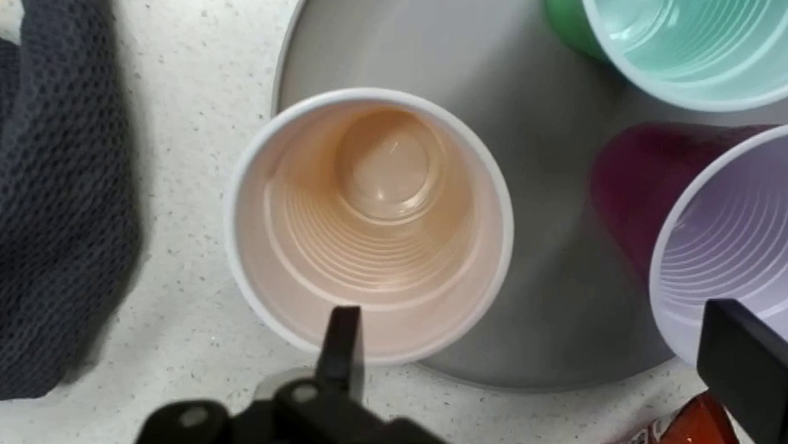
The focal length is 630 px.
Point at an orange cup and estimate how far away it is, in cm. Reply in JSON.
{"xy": [374, 228], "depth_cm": 29.8}
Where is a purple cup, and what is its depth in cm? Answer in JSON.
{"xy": [787, 222], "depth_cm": 25.2}
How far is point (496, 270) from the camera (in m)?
0.204
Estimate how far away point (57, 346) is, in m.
0.307
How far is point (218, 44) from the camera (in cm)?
29.5
